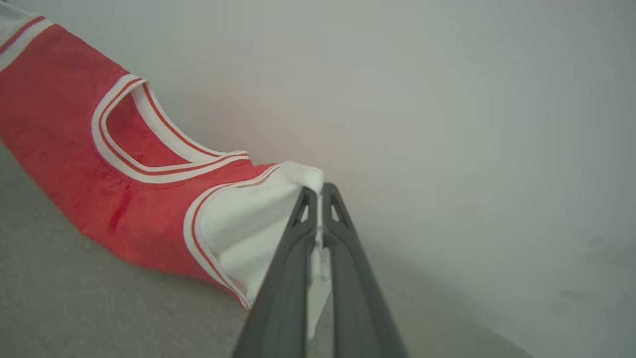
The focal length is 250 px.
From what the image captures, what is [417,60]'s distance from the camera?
0.976 feet

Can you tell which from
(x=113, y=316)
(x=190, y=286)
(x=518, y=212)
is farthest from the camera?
(x=518, y=212)

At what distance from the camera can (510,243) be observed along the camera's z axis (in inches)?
14.06

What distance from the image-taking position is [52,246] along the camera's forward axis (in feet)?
0.662

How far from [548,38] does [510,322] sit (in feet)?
1.522

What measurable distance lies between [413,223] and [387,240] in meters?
0.059

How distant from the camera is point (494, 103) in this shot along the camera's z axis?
289 millimetres

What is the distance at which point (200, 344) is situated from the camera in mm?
186

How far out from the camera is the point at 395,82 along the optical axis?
318 millimetres

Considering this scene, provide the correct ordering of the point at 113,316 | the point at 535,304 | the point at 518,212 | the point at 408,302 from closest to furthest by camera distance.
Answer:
the point at 113,316 < the point at 408,302 < the point at 518,212 < the point at 535,304

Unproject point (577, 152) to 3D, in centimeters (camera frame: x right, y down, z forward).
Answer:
(31.9, -2.9, 27.9)

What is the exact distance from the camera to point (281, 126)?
0.405 m

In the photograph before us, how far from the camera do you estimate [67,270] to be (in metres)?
0.192

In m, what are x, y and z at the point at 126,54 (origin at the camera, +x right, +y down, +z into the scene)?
(-0.364, -0.234, 0.451)

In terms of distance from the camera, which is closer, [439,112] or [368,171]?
[439,112]

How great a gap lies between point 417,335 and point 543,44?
1.140 feet

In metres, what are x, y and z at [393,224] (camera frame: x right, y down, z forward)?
(0.133, 0.082, 0.415)

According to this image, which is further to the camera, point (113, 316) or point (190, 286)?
point (190, 286)

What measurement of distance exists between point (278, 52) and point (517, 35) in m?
0.296

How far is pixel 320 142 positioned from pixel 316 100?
0.067m

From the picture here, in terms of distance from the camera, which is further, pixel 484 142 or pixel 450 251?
pixel 450 251

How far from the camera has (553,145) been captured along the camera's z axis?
28.5cm

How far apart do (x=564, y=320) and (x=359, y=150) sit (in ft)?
1.502
